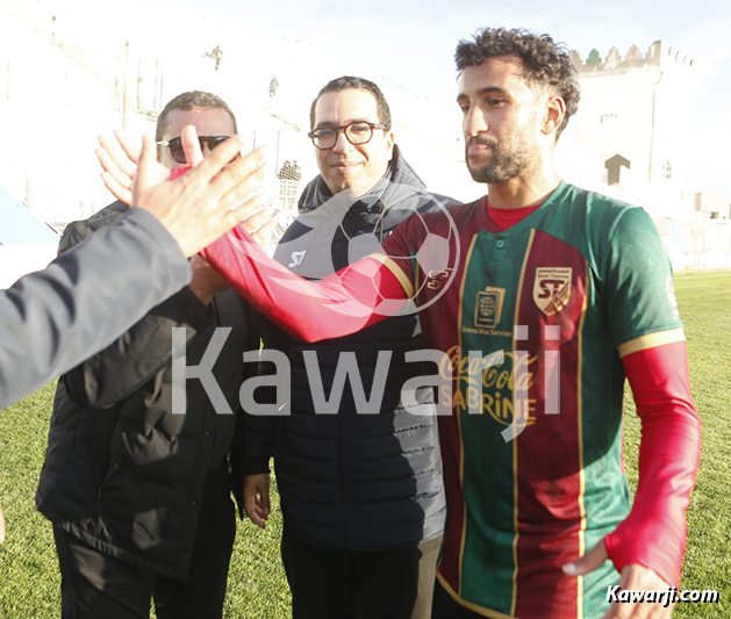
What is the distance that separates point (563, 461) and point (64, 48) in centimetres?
2341

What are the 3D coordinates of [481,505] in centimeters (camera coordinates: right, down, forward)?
(34, 57, 202)

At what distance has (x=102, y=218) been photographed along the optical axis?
218cm

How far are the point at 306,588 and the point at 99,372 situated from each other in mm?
1213

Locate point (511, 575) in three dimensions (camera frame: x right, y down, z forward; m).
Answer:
(0.41, 0.74, 1.92)

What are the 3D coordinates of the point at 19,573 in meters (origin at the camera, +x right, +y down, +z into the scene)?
(-1.89, 1.44, 3.76)

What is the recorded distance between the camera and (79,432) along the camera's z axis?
2.15 metres

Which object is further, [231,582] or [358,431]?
[231,582]

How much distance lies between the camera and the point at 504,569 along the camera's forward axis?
1.93 metres

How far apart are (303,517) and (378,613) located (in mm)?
431

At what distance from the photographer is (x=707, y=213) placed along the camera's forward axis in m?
62.4

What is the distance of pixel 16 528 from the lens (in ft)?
14.1

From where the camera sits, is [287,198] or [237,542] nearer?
[237,542]

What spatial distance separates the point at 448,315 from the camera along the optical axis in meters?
2.11

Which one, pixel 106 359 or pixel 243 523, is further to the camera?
pixel 243 523

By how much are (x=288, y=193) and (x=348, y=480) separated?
19118mm

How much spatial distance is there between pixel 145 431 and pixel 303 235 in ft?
3.64

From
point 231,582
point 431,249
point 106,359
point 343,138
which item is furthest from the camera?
point 231,582

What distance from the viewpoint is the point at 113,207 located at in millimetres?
2252

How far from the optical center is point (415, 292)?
2.28m

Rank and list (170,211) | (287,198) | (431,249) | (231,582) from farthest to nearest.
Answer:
(287,198), (231,582), (431,249), (170,211)

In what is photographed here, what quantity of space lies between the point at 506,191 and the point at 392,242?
45cm

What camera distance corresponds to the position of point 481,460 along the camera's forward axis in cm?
202
